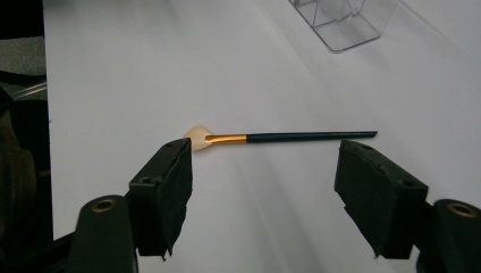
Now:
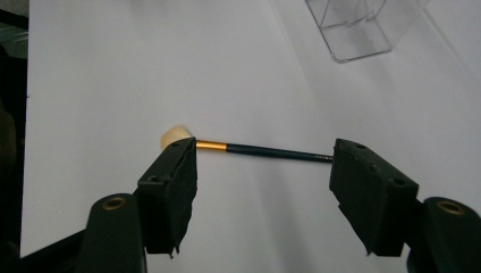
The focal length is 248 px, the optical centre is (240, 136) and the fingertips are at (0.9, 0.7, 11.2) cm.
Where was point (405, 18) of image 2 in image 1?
[386, 9]
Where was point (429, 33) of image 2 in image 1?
[410, 19]
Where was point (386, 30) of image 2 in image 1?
[371, 21]
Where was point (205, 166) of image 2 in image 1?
[227, 159]
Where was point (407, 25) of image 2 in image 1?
[389, 15]
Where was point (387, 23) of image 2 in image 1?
[371, 15]
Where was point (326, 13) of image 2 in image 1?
[316, 15]
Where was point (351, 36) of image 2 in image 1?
[341, 31]
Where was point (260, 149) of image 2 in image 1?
[279, 135]
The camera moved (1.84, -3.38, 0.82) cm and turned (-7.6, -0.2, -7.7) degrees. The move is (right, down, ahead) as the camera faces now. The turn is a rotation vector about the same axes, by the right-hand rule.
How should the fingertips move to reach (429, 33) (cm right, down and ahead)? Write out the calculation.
In image 1: (410, 19)
Lens distortion: small
Corrected for the turn = (410, 19) rotated by (7.6, 0.2, 7.7) degrees = (441, 2)
Parallax in y = 2 - 33 = -31 px
Pixels from centre = 2 - 136 = -134 px
Depth = (focal length * move down - pixels from centre * move ahead) / parallax = (248 * (-3.38) - (-134) * 0.82) / (-31) = (-838.24 - (-109.88)) / (-31) = -728.36 / (-31) = 23.5 cm
Right of the camera ≈ 18.1 cm
Down from the camera ≈ -9.9 cm
Offset = (right, down, depth) - fingertips = (18.1, -9.9, 23.5) - (0.9, 0.7, 11.2) = (17.2, -10.6, 12.3) cm
If I closed now, would that point be between the fingertips? no
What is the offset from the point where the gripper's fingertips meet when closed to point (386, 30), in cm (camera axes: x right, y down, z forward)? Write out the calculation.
In image 1: (371, 21)
Lens distortion: small
Corrected for the turn = (371, 21) rotated by (7.6, 0.2, 7.7) degrees = (399, -1)
Parallax in y = -1 - 30 = -31 px
Pixels from centre = -1 - 136 = -137 px
Depth = (focal length * move down - pixels from centre * move ahead) / parallax = (248 * (-3.38) - (-137) * 0.82) / (-31) = (-838.24 - (-112.34)) / (-31) = -725.9 / (-31) = 23.4 cm
Right of the camera ≈ 13.9 cm
Down from the camera ≈ -10.1 cm
Offset = (right, down, depth) - fingertips = (13.9, -10.1, 23.4) - (0.9, 0.7, 11.2) = (13.0, -10.8, 12.2) cm
If I closed now, would that point be between the fingertips? no
